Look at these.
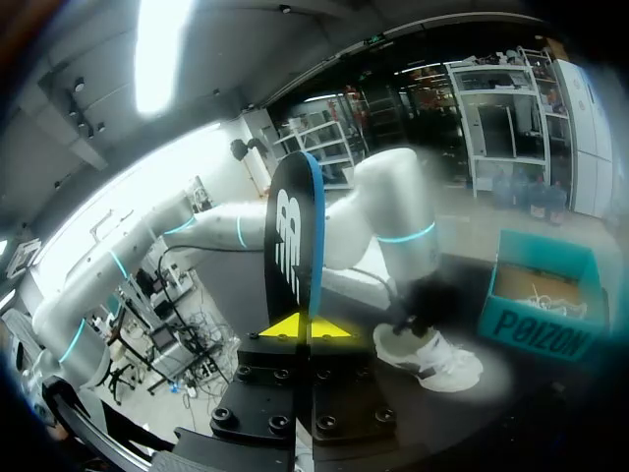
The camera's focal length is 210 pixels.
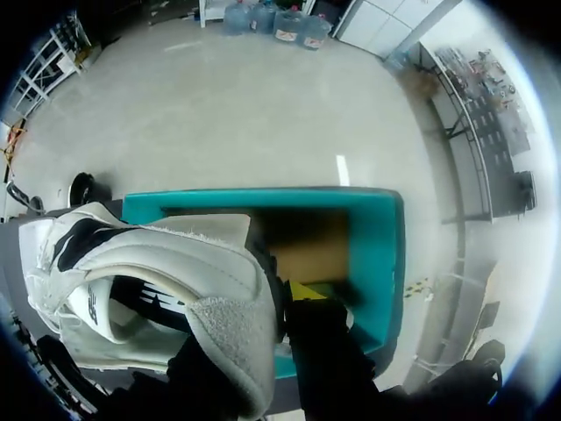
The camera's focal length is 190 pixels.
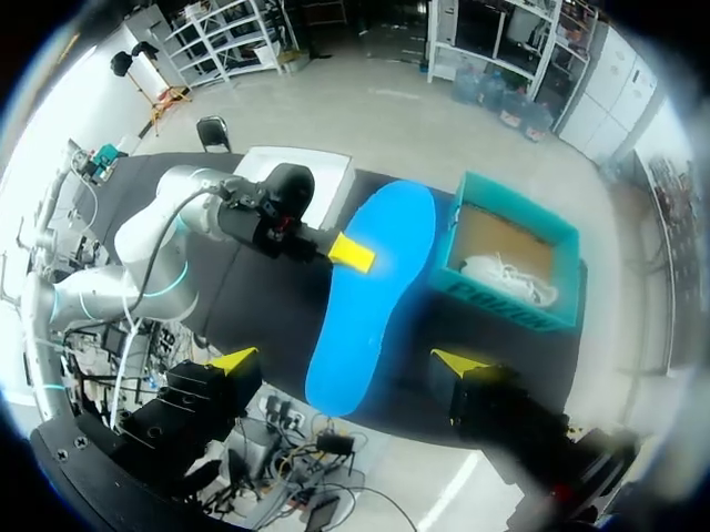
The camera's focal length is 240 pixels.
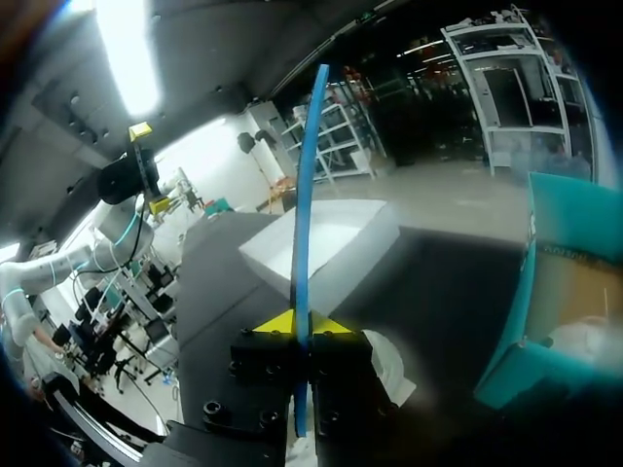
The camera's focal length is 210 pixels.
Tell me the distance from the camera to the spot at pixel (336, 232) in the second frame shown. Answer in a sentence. From where the picture was taken, the spot at pixel (336, 232) in the second frame shown is about 0.40 m away.
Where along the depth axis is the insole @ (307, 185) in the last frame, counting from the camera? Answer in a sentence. The camera sees the insole @ (307, 185) in the last frame at a depth of 0.10 m.
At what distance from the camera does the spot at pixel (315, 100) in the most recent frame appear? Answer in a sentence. The distance from the camera to the spot at pixel (315, 100) in the most recent frame is 0.10 m.
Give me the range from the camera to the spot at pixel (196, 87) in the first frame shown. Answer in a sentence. The photo places the spot at pixel (196, 87) in the first frame shown at a depth of 2.88 m.
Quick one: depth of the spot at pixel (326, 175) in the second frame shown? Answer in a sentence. The spot at pixel (326, 175) in the second frame shown has a depth from the camera of 0.41 m.
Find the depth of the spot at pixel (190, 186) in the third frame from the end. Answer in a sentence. From where the picture was taken, the spot at pixel (190, 186) in the third frame from the end is about 0.36 m away.
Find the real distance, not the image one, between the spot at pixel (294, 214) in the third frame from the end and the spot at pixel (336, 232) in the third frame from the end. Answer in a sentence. distance from the spot at pixel (294, 214) in the third frame from the end to the spot at pixel (336, 232) in the third frame from the end is roughly 0.10 m
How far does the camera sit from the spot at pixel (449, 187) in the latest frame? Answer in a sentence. The spot at pixel (449, 187) in the latest frame lies at roughly 1.92 m from the camera.
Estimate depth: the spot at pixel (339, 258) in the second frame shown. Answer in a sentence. The estimated depth of the spot at pixel (339, 258) in the second frame shown from the camera is 0.39 m.
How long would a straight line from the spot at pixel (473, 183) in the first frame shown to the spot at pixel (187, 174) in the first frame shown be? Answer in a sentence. The distance from the spot at pixel (473, 183) in the first frame shown to the spot at pixel (187, 174) in the first frame shown is 5.14 m.
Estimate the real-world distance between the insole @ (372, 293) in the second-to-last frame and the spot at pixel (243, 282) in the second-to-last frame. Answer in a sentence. The estimated distance from the spot at pixel (243, 282) in the second-to-last frame to the insole @ (372, 293) in the second-to-last frame is 0.55 m.
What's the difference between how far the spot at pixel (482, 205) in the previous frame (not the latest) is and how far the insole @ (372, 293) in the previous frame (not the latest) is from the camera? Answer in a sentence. The spot at pixel (482, 205) in the previous frame (not the latest) is more remote from the camera than the insole @ (372, 293) in the previous frame (not the latest) by 0.38 m.
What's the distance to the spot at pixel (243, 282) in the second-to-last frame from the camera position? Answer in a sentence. Seen from the camera, the spot at pixel (243, 282) in the second-to-last frame lies at a depth of 0.66 m.
